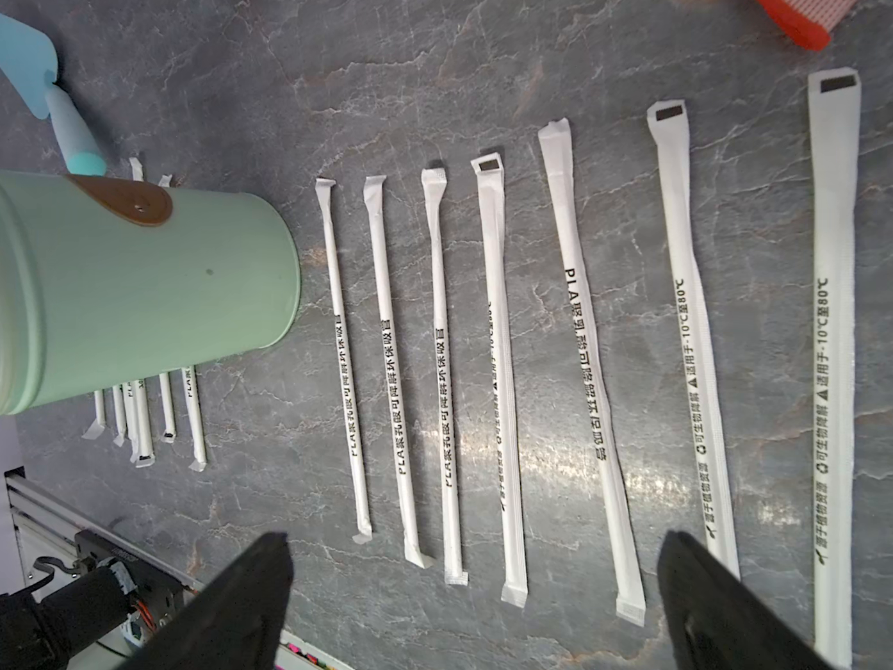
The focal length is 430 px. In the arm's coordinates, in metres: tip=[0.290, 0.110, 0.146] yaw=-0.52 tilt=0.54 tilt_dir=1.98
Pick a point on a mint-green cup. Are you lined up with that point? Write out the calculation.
Mint-green cup: at (46, 301)
Where the gripper would land: (586, 391)
Offset right in the image ≈ -0.198 m
Offset up in the image ≈ 0.042 m
Image right, in the arm's axes = (cos(yaw), sin(yaw)) = (cos(-0.52), sin(-0.52)) = (0.868, -0.497)
Image up, in the arm's axes = (-sin(yaw), cos(yaw)) = (0.497, 0.868)
Move = offset right · image right + offset up · image up = -0.198 · (0.868, -0.497) + 0.042 · (0.497, 0.868) = (-0.151, 0.135) m
Goal = tip + move = (0.290, 0.110) + (-0.151, 0.135) = (0.139, 0.245) m
Length of the move = √((-0.151)² + 0.135²) = 0.203 m
Lined up (within 0.02 m)? 0.203 ≥ 0.02, so no
